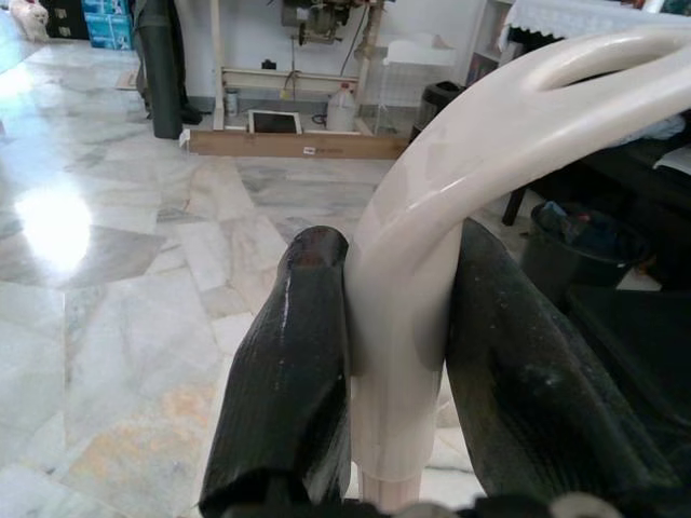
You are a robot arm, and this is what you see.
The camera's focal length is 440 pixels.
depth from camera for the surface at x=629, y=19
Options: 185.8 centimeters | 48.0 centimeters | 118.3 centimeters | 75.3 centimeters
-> 118.3 centimeters
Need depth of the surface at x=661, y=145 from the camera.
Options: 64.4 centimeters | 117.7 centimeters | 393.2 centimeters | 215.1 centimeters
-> 117.7 centimeters
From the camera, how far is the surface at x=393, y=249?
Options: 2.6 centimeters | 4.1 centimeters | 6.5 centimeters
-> 6.5 centimeters
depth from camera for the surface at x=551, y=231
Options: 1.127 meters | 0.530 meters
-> 1.127 meters
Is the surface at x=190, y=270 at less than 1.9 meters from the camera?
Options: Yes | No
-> Yes
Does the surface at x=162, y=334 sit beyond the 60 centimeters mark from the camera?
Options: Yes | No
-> Yes
